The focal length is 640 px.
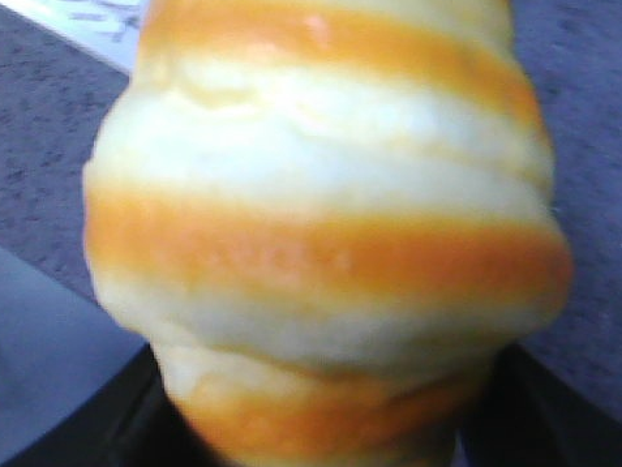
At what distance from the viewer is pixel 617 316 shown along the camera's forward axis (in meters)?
0.237

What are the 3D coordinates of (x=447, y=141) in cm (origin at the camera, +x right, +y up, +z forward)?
(1.7, 1.1, 8.0)

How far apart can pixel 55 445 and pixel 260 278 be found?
31mm

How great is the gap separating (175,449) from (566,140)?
20.8cm

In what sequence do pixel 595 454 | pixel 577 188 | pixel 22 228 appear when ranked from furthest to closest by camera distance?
pixel 22 228 > pixel 577 188 > pixel 595 454

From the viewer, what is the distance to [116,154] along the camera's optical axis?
86 mm

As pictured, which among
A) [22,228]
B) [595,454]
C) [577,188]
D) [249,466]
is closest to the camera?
[595,454]

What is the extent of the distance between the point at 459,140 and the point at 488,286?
1.9 centimetres

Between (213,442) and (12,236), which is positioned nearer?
(213,442)

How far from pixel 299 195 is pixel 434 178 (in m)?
0.017

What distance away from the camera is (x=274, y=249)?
0.076m

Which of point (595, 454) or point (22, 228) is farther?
point (22, 228)

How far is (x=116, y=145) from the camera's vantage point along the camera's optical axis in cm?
8.7

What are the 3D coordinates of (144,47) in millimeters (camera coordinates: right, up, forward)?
(-24, 27, 91)

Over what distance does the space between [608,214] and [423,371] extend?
0.190m

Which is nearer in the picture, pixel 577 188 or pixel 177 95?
pixel 177 95

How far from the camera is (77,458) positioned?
0.247ft

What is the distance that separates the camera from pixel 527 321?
9.1 cm

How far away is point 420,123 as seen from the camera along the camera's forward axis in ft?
0.258

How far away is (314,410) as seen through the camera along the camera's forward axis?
0.282 feet

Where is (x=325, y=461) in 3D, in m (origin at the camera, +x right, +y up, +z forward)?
(0.002, -0.031, 0.091)

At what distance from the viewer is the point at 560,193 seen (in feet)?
0.819
